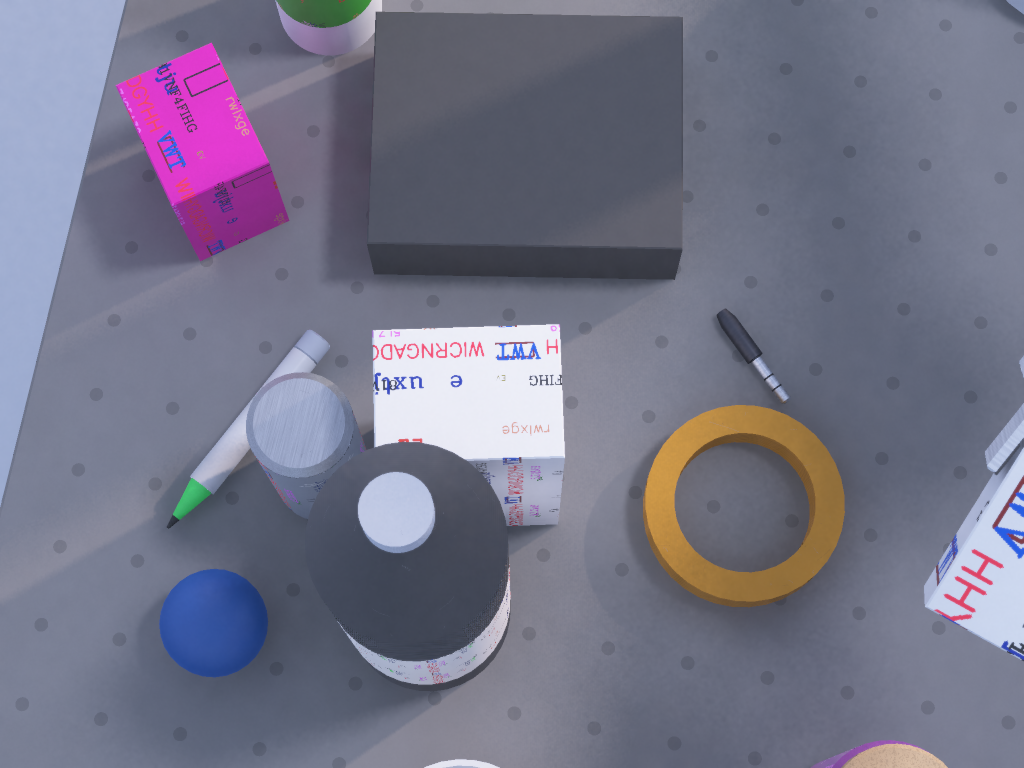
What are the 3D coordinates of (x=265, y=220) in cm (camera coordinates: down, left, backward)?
(-9.1, 13.8, -115.3)

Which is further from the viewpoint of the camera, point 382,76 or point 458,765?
point 382,76

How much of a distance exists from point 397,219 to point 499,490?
0.173m

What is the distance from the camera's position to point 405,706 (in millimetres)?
1107

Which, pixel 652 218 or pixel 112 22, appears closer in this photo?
pixel 652 218

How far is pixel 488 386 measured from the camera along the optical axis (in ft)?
3.147

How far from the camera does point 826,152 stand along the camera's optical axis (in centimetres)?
118.0

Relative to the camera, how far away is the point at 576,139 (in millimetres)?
1120

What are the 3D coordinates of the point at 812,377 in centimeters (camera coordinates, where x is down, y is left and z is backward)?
(-0.4, -16.7, -114.9)

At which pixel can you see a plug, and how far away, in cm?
(750, 352), 114.2 cm

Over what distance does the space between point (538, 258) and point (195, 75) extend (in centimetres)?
20.8

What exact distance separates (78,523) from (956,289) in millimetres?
505

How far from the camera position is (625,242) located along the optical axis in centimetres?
110.6

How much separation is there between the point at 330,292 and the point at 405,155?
95mm

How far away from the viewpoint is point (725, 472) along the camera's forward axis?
113.7cm

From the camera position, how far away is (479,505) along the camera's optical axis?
878 millimetres

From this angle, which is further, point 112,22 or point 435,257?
point 112,22

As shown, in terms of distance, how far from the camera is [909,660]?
3.648ft
